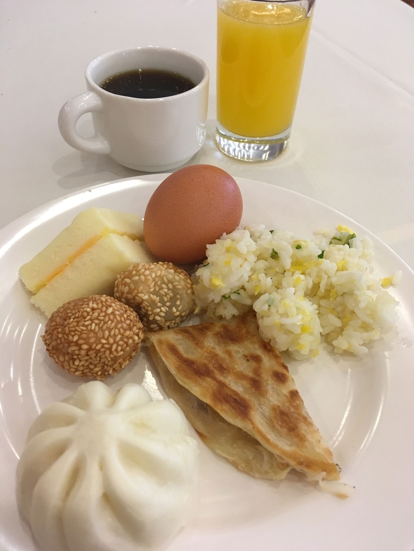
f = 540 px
From the image, the width of the brown chicken egg at [191, 213] is estimated at 43 mm.
The estimated width of the white coffee cup is 79 mm.
The distance separating the sesame ball at [92, 337] and the brown chicken egg at [191, 213] is roughly 84 mm.
From one end to the other, the white cake slice at [78, 243] is roughly 69 mm.
